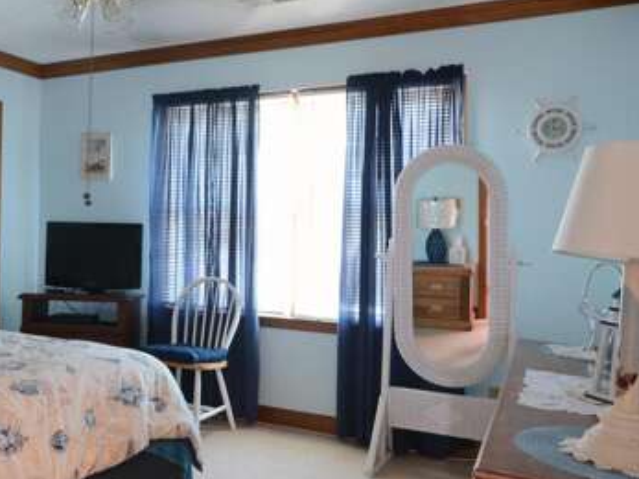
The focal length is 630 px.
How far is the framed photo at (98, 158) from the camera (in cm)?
467.2
